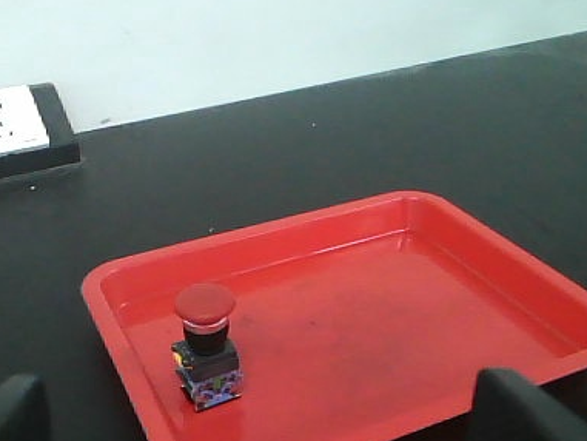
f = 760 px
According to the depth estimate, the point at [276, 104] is one hundred centimetres from the camera.
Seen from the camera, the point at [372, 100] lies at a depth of one hundred one centimetres.
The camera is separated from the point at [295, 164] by eighty-four centimetres.
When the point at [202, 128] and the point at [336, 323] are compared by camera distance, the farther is the point at [202, 128].
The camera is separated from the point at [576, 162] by eighty-three centimetres.
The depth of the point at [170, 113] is ninety-eight centimetres.
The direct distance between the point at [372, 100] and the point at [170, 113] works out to twenty-seven centimetres.
